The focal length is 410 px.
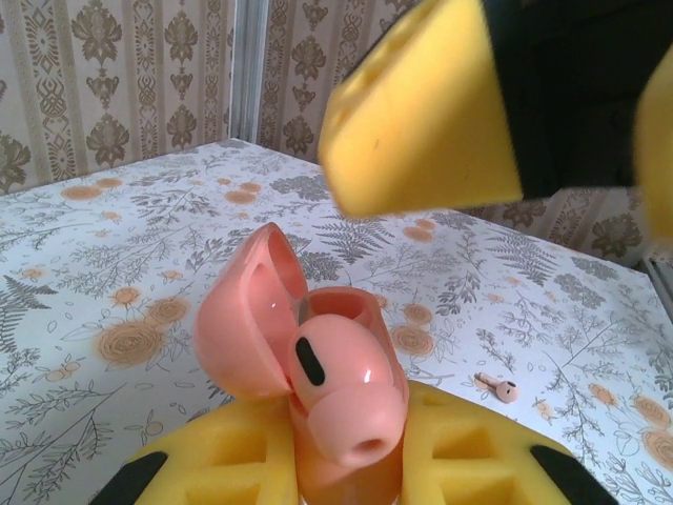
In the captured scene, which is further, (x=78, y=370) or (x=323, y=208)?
(x=323, y=208)

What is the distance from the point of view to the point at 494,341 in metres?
0.37

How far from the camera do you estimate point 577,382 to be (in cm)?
34.4

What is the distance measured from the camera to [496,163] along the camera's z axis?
0.342ft

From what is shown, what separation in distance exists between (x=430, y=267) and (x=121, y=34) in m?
0.50

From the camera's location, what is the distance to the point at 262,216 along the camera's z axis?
0.51m

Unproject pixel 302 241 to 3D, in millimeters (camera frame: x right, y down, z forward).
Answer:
(-43, -13, 469)

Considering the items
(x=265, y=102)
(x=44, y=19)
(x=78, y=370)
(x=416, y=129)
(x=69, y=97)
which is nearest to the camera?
(x=416, y=129)

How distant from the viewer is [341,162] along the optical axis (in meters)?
0.08

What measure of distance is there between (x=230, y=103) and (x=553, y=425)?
730 millimetres

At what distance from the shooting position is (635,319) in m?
0.45

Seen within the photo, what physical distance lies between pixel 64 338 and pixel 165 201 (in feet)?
0.79

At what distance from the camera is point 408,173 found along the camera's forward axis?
87 mm

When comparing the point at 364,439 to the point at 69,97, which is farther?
the point at 69,97

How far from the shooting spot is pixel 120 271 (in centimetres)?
36.0

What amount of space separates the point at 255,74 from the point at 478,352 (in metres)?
0.64

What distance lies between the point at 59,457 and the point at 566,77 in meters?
0.28

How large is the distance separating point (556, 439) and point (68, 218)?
483 mm

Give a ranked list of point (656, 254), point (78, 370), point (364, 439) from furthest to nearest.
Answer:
point (656, 254) → point (78, 370) → point (364, 439)

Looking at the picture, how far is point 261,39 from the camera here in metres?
0.73

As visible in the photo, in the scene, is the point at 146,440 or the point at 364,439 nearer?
the point at 364,439

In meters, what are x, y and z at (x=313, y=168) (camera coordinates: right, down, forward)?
(-0.044, -0.142, 0.692)

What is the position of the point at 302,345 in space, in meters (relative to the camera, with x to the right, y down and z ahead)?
(-0.006, 0.014, 0.061)
